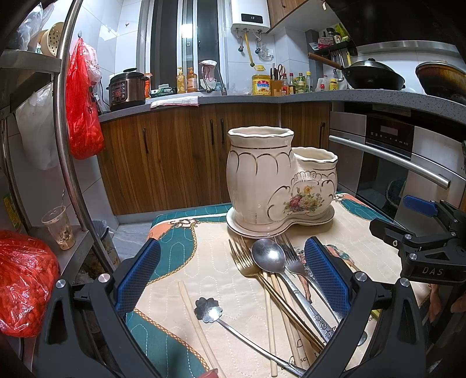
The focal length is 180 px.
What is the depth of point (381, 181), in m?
0.425
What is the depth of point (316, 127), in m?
0.722
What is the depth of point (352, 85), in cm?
63.8
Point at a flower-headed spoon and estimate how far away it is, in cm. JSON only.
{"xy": [207, 309], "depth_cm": 15.4}
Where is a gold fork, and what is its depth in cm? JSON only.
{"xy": [243, 261], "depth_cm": 21.7}
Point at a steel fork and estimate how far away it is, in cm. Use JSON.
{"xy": [294, 259], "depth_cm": 21.6}
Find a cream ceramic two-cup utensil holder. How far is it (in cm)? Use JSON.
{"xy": [276, 180], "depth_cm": 20.3}
